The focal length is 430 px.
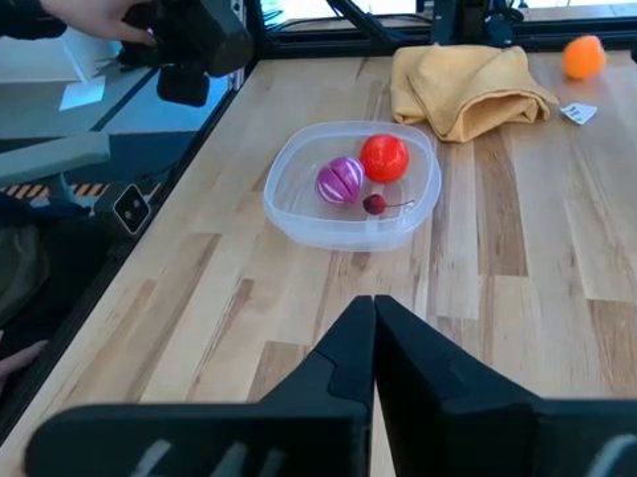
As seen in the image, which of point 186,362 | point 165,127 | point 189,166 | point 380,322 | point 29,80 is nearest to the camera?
point 380,322

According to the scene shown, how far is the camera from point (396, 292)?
1.292 ft

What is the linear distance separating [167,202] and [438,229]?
0.32 m

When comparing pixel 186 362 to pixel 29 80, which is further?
pixel 29 80

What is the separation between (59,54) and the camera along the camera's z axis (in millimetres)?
2714

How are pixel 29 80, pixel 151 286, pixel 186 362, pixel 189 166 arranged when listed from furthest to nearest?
pixel 29 80 → pixel 189 166 → pixel 151 286 → pixel 186 362

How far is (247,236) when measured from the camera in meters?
0.47

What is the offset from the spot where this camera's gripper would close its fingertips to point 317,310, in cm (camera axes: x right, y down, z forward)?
(-1.5, 4.7, 28.3)

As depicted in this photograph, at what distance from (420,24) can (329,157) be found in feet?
1.33

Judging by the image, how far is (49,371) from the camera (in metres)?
0.39

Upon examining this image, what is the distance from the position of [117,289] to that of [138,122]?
208.9 centimetres

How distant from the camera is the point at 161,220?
0.51m

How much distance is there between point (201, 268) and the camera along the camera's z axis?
0.45m

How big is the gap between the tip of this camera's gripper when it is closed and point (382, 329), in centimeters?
2.3

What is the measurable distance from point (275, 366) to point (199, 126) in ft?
1.36

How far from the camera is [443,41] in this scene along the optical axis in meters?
0.69

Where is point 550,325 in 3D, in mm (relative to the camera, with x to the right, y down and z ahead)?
(192, 72, 349)

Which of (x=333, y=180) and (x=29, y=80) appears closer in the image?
(x=333, y=180)

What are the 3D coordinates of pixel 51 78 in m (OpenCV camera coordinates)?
(-1.740, -1.041, 2.851)

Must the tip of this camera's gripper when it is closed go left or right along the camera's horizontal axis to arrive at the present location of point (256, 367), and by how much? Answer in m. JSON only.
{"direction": "left", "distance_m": 0.066}

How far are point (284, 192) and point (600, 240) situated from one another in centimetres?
33.2

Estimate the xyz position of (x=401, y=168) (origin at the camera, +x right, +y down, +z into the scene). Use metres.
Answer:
(0.091, -0.076, 0.469)

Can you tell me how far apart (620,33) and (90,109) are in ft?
8.48

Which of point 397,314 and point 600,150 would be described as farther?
point 600,150

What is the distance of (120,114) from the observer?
2.38 metres

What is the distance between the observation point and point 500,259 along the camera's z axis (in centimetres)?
40.4

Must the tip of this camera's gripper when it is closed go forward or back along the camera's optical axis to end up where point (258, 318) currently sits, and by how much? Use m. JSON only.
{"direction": "forward", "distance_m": 0.286}
